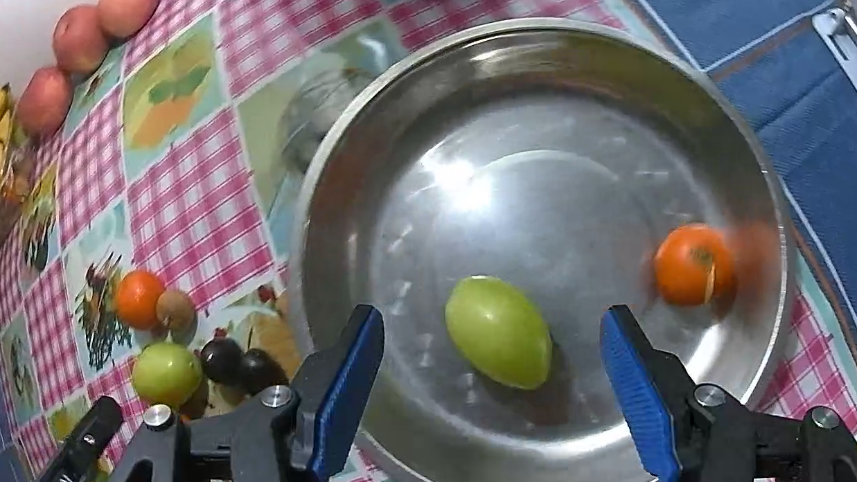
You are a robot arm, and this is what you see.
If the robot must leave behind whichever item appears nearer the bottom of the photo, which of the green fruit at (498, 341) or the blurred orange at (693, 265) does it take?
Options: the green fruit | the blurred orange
the blurred orange
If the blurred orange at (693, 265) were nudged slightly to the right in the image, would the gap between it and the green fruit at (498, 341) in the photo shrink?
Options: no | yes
no
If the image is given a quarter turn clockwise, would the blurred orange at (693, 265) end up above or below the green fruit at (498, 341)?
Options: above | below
below
